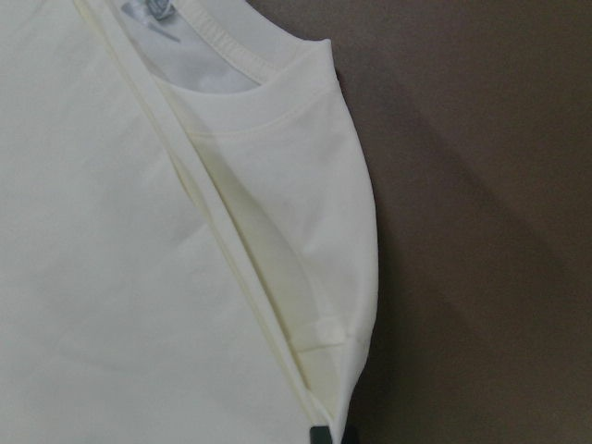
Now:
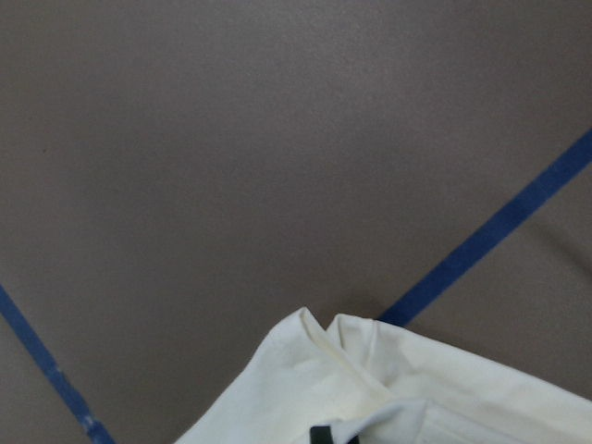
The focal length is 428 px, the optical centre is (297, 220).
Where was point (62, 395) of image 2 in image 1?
out of view
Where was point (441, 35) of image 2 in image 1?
out of view
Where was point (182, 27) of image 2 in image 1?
out of view
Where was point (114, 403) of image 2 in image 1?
out of view
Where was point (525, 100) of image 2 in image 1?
out of view
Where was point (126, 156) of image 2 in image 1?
out of view
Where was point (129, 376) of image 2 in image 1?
out of view
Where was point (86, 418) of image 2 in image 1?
out of view
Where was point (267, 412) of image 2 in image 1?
out of view
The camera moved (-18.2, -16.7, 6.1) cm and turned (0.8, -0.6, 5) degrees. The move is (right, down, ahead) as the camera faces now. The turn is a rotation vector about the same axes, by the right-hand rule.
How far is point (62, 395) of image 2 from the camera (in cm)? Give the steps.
Match in image 1: out of view, so can't triangulate
Depth by eye ≈ 22.4 cm
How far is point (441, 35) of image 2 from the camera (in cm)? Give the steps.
Match in image 1: out of view, so can't triangulate
Depth by eye ≈ 18.9 cm
